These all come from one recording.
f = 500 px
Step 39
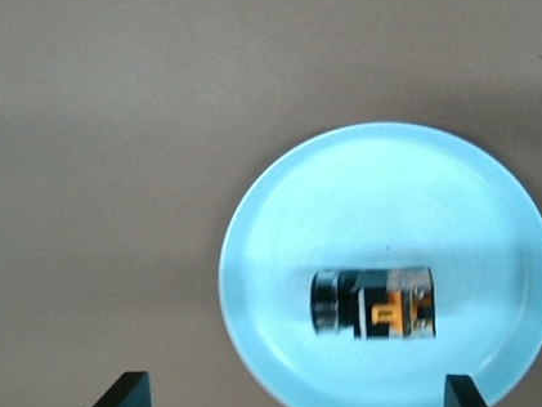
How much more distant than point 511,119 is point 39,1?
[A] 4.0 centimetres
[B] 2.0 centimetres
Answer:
A
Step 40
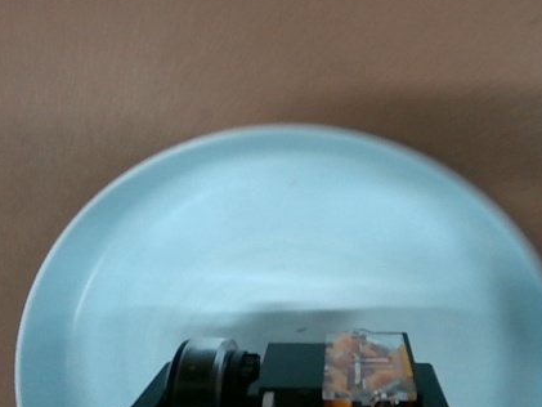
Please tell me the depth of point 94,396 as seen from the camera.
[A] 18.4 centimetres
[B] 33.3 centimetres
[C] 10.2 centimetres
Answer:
A
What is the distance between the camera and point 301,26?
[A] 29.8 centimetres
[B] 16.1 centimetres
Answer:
B
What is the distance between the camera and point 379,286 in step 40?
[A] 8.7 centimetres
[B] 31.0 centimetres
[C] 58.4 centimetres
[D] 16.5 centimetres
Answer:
D
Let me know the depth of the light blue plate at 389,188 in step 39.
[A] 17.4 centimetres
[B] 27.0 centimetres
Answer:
B
